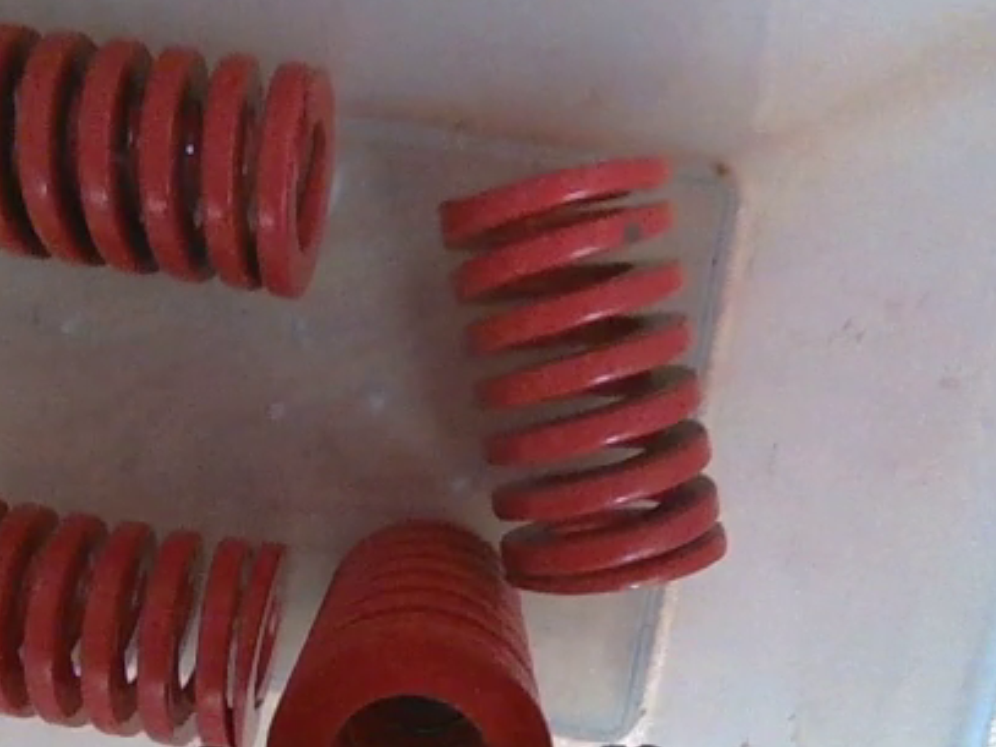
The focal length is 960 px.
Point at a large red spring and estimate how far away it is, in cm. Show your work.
Location: (23, 143)
Edges: (83, 262), (117, 39)
Size in the image = sqrt((117 - 83)^2 + (262 - 39)^2) = 226 px
Physical size ≈ 2.7 cm
Depth = focal length * physical size / size in the image = 960 * 2.7 / 226 = 11.5 cm
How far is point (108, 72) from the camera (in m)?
0.111
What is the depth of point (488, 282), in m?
0.114
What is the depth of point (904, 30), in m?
0.133
